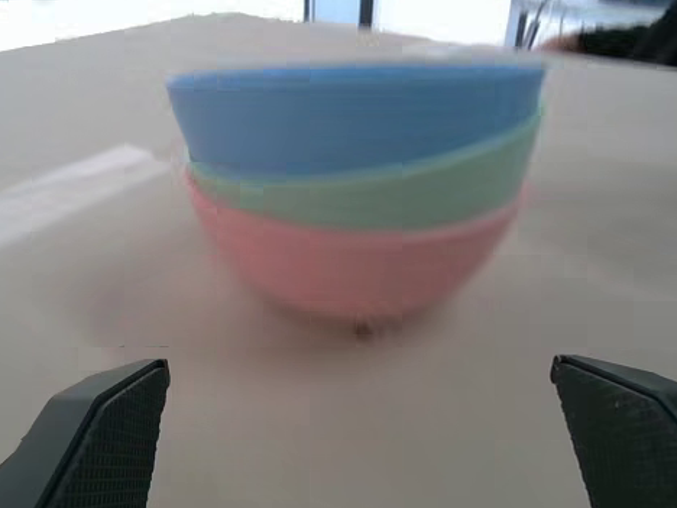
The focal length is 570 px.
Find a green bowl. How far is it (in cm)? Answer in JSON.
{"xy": [426, 184], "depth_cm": 18.2}
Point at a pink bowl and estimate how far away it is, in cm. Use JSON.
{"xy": [347, 262], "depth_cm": 19.6}
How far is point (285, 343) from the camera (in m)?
0.23
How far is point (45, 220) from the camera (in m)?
0.33
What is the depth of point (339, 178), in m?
0.18
